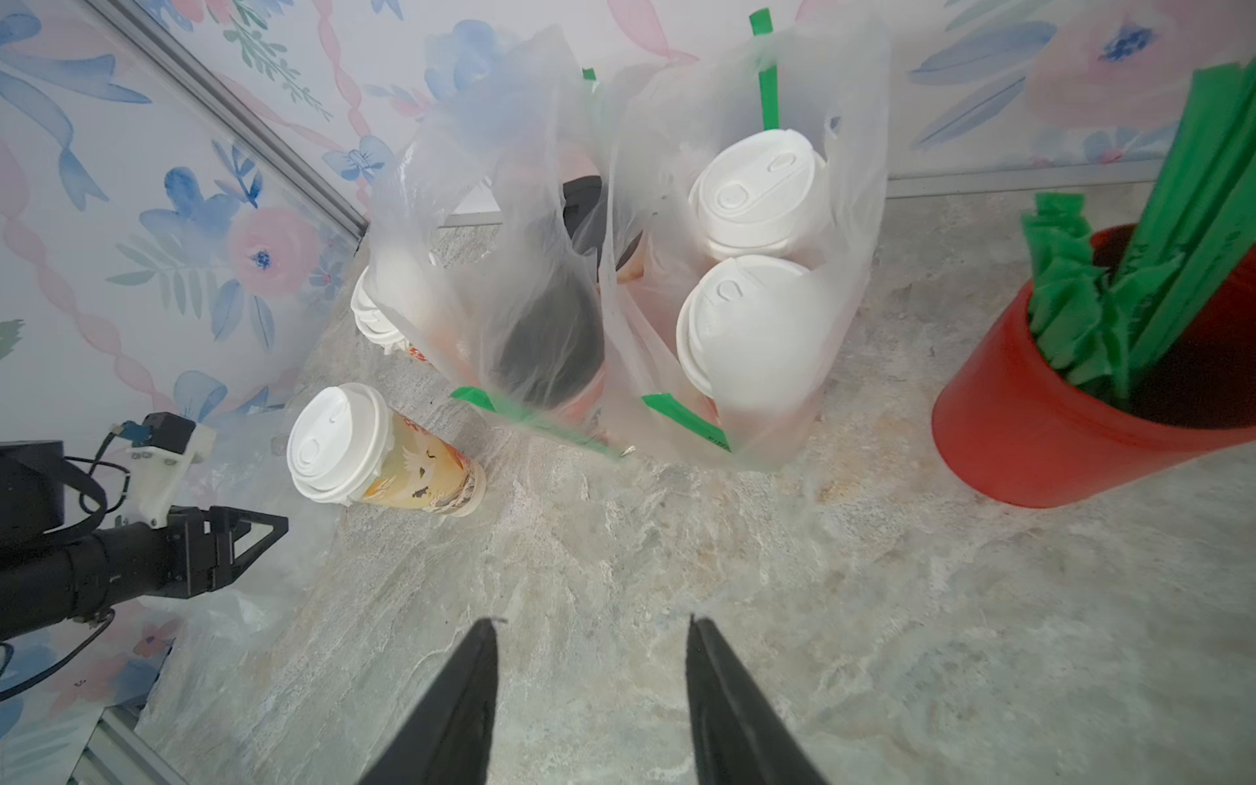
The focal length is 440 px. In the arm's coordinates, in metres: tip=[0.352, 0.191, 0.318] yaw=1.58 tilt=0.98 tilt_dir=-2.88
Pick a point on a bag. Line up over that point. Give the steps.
Bag: pixel (717, 116)
Going straight down, the gripper lands at: (735, 636)
Gap right in the picture ≈ 0.042 m, after correcting for the viewing angle (in raw pixels, the point is left of the landing spot)
Gap up in the picture ≈ 0.266 m
Picture right, in the arm's axes = (cos(yaw), sin(yaw)) = (cos(1.58), sin(1.58)) = (-0.009, 1.000)
Picture up, in the arm's axes = (-sin(yaw), cos(yaw)) = (-1.000, -0.009)
Move = gap right × picture right + gap up × picture up = 0.042 × (-0.009, 1.000) + 0.266 × (-1.000, -0.009) = (-0.266, 0.040) m
Goal = tip + move = (0.352, 0.191) + (-0.266, 0.040) = (0.086, 0.231) m
Length of the move = √((-0.266)² + 0.040²) = 0.269 m
Lined up before the move (within 0.02 m)? 0.269 ≥ 0.02, so no
